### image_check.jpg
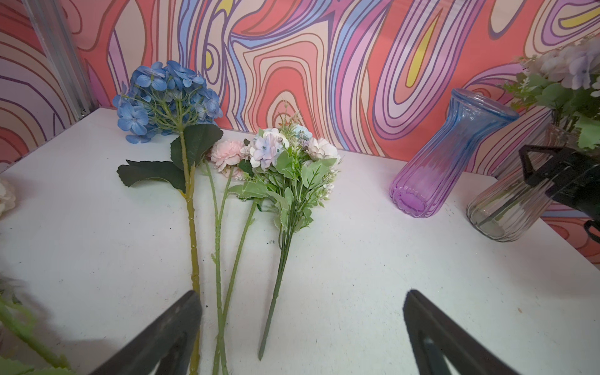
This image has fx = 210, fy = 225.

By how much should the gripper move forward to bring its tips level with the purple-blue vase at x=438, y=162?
Close to 11.7 inches.

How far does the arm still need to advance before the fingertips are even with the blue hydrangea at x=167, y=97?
The blue hydrangea at x=167, y=97 is 14.3 inches ahead.

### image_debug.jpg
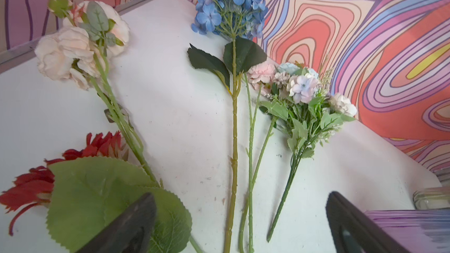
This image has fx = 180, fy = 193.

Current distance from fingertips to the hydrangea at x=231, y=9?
Looks like 16.1 inches.

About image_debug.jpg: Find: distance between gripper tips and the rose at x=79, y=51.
The fingertips are 9.9 inches from the rose at x=79, y=51.

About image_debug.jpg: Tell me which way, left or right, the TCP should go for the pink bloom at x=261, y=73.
For the pink bloom at x=261, y=73, it's right.

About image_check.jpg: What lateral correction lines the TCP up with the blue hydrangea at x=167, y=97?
Maybe 9.8 inches left.

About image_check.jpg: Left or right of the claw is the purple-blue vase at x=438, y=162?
From what I can see, right.

